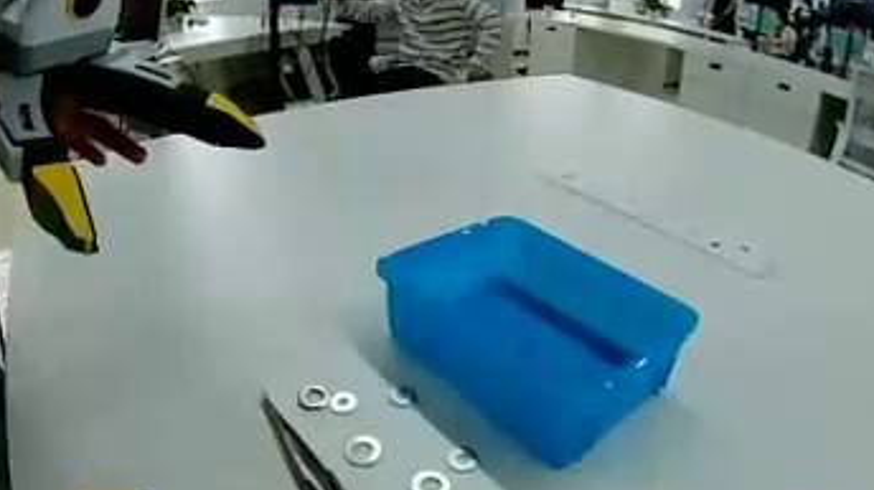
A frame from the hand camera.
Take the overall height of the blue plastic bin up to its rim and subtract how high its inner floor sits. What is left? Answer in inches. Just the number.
2.0
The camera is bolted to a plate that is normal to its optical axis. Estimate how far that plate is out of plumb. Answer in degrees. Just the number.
28
